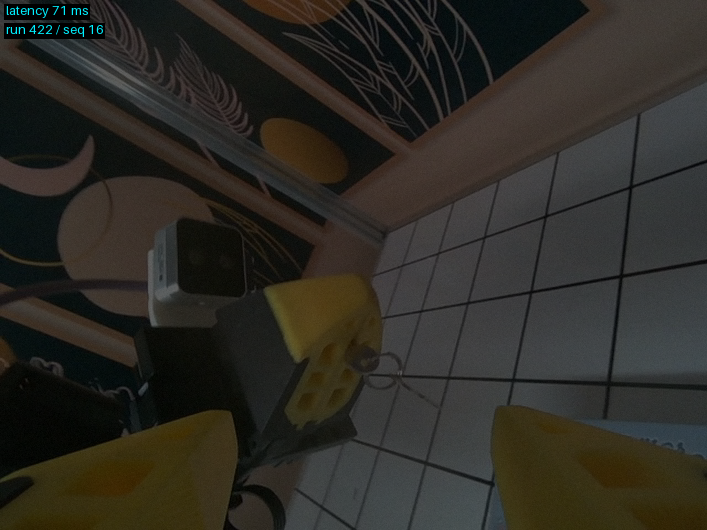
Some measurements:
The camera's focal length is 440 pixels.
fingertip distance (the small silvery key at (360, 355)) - 8 cm.
